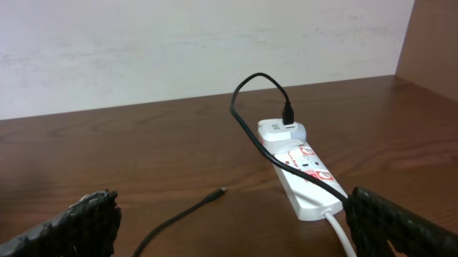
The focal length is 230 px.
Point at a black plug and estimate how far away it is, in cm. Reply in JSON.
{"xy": [288, 113], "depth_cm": 33.8}
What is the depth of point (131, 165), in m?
0.387
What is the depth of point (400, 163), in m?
0.333
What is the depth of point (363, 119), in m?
0.443
